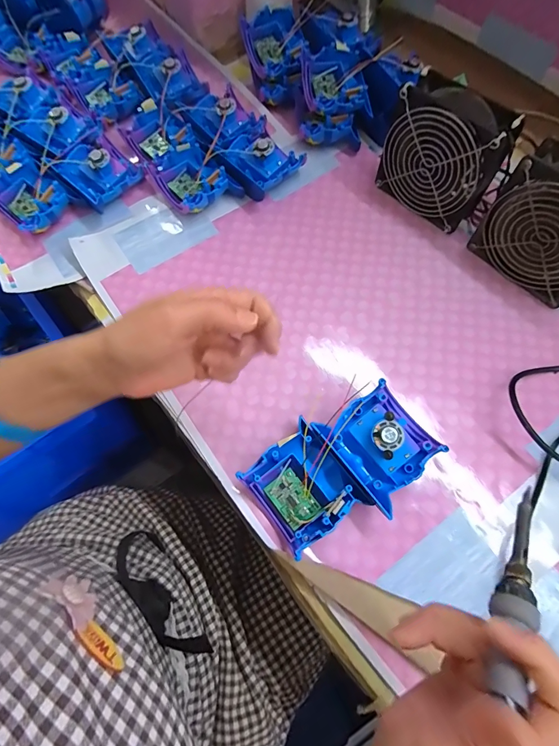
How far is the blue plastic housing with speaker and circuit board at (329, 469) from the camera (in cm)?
32.0
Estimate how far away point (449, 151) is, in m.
0.381
